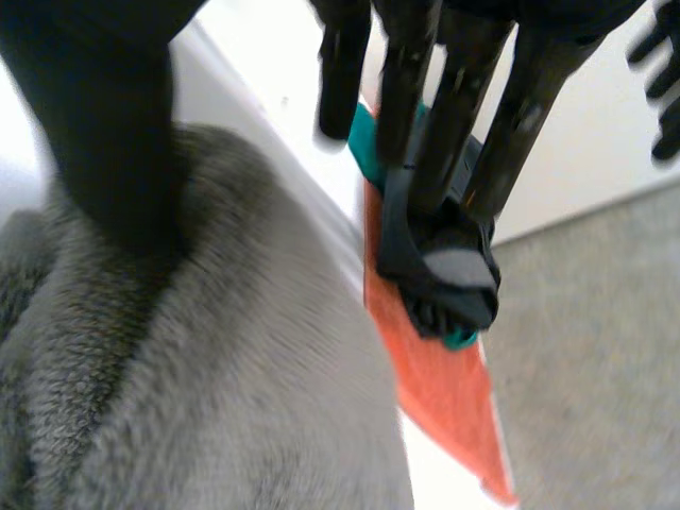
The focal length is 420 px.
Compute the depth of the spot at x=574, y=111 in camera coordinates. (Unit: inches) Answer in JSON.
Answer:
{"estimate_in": 25.7}
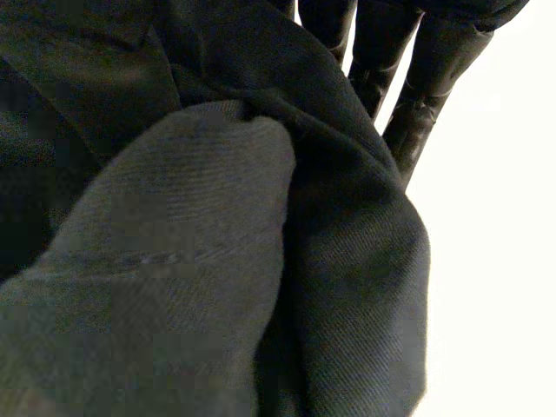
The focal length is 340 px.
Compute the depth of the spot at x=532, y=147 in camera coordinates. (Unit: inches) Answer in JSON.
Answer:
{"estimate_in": 20.5}
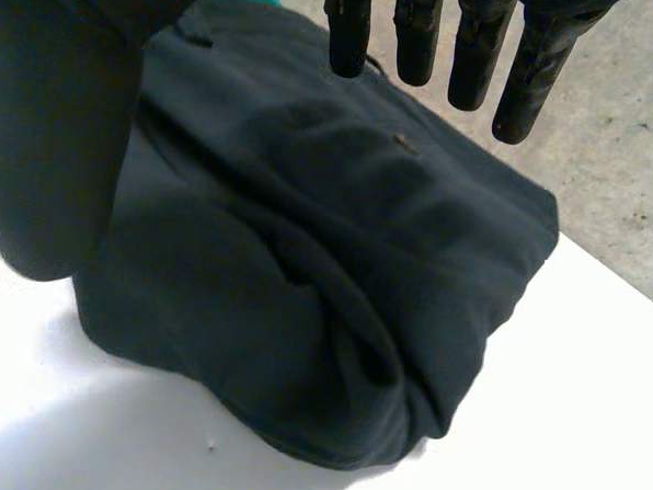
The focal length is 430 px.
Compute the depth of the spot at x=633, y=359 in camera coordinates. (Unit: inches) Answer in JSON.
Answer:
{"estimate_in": 13.2}
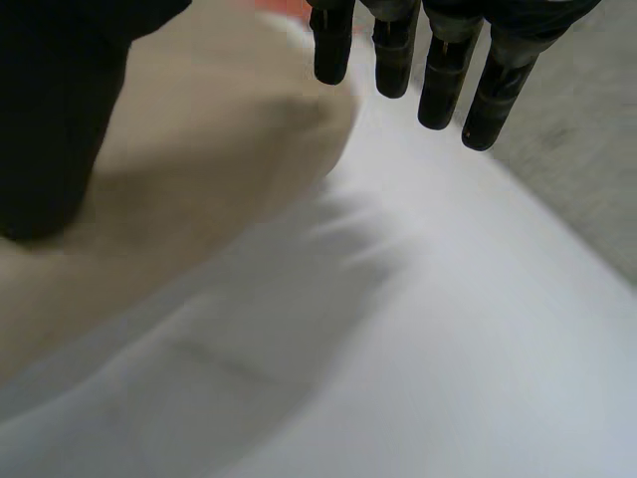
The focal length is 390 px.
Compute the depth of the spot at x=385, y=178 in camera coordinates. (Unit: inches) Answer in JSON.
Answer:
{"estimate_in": 12.4}
